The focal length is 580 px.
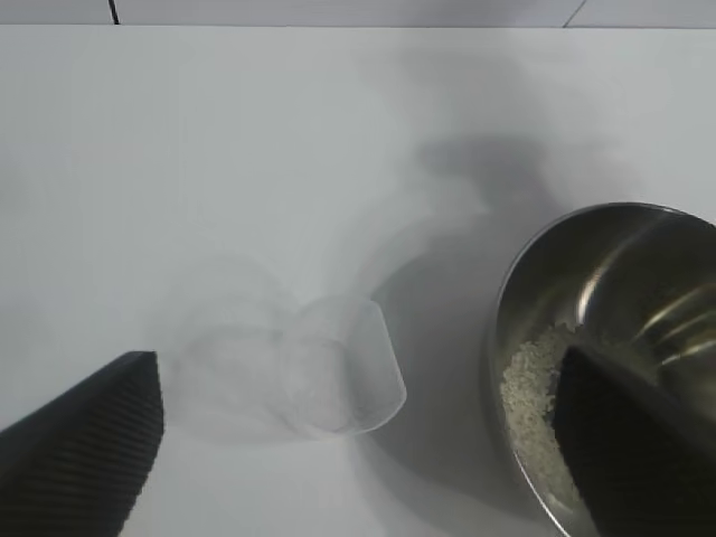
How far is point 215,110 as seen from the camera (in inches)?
16.59

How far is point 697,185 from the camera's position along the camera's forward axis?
518 millimetres

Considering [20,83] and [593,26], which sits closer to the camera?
[20,83]

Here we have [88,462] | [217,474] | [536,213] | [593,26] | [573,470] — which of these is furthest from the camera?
[593,26]

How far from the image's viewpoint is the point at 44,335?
1.139 feet

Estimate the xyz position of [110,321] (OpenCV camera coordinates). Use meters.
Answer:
(-0.163, 0.041, 0.359)

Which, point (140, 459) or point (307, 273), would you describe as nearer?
point (140, 459)

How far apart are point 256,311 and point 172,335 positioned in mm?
55

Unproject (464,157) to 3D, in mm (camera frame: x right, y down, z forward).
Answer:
(78, -81, 463)

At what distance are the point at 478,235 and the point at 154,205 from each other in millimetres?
237

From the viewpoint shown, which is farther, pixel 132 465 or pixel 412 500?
pixel 412 500

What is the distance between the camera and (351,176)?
0.432 m

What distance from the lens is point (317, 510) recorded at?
351 mm

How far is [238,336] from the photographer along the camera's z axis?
375mm

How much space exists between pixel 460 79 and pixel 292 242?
0.212m

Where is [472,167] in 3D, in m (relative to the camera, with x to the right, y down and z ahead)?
(0.084, -0.072, 0.462)

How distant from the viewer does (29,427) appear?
8.6cm

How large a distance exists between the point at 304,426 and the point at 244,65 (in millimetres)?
274

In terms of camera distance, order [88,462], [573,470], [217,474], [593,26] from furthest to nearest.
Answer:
[593,26] → [217,474] → [573,470] → [88,462]

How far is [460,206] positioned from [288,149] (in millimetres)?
140

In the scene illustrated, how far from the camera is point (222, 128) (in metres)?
0.418

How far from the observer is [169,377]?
0.358m

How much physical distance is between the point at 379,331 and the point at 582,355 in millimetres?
292
